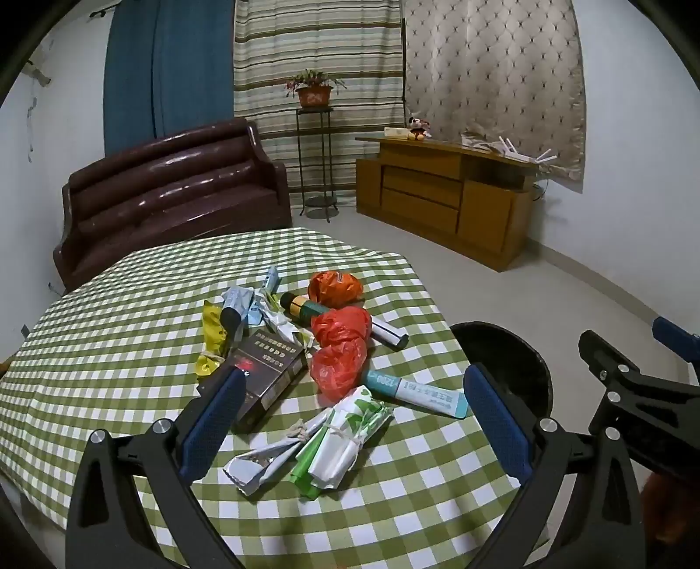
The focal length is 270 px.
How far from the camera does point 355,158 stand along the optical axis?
2.104m

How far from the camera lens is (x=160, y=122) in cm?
143.3

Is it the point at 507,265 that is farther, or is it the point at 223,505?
the point at 507,265

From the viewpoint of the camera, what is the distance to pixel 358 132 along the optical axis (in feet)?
6.588

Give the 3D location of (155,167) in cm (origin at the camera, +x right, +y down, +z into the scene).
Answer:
(-155.1, -99.8, 149.9)

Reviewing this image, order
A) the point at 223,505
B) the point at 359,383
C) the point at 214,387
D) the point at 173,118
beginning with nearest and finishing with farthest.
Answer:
the point at 214,387
the point at 223,505
the point at 359,383
the point at 173,118

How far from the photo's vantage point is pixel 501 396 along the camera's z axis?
7.8cm

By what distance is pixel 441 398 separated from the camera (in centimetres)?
18.6

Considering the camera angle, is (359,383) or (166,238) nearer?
(359,383)

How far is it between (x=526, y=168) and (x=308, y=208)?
5.688 ft

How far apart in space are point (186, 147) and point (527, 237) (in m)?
2.724

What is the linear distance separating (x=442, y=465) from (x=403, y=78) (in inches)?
102.21

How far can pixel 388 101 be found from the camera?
1901 millimetres

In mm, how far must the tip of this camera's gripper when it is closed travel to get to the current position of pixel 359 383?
78

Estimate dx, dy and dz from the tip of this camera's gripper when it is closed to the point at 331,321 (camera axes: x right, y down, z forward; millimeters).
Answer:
(-18, -14, 83)

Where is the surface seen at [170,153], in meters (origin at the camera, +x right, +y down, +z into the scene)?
(-1.483, -1.138, 1.569)

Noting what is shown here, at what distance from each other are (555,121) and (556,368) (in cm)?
145.9

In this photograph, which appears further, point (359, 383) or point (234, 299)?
point (234, 299)

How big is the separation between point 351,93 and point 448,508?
2520 millimetres

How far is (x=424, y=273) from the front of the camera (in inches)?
56.19

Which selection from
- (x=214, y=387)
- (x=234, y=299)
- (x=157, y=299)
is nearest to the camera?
(x=214, y=387)

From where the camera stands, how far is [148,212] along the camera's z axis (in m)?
1.482

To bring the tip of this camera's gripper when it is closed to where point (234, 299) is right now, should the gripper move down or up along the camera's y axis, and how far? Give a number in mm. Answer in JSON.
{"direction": "up", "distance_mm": 31}

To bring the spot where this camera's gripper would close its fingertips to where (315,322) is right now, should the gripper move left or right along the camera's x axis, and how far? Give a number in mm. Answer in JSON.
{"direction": "left", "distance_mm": 31}

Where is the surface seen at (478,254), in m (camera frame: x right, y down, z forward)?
(0.741, -0.246, 1.488)

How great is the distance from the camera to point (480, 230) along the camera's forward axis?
140.4 centimetres

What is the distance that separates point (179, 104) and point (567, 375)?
10.119 feet
